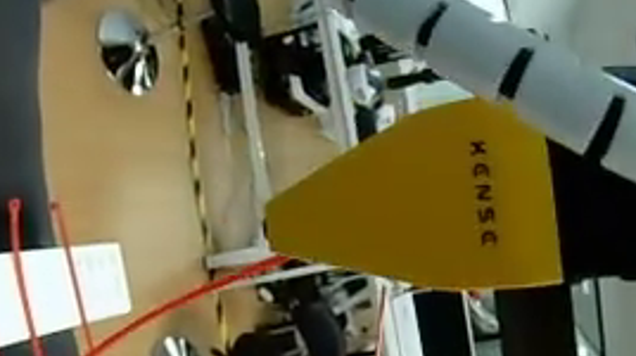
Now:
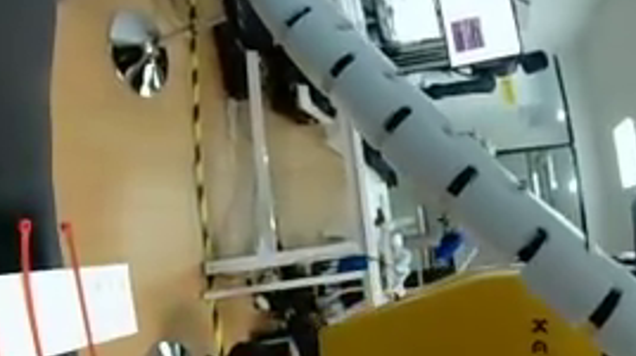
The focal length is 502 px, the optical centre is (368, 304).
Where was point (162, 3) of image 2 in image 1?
[149, 2]
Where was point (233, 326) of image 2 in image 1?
[238, 318]
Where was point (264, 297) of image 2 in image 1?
[267, 289]
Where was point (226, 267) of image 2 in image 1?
[227, 260]
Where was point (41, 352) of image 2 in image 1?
[34, 330]
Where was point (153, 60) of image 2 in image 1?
[142, 58]
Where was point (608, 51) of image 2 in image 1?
[599, 27]
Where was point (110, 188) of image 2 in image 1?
[107, 187]
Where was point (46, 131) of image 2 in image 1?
[35, 122]
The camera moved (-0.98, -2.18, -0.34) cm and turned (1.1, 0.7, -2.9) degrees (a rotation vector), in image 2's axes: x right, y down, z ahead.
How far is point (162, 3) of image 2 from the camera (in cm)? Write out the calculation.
Same point in image 1: (149, 2)
Lens distortion: too large to triangulate
Depth ≈ 176.5 cm
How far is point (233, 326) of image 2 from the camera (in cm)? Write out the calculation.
Same point in image 1: (238, 318)
Lens distortion: small
Without the rotation = (238, 318) rotated by (-1.1, -0.7, 2.9) degrees = (231, 321)
Parallax in y = 321 - 326 = -5 px, too small to triangulate
Depth ≈ 224.8 cm
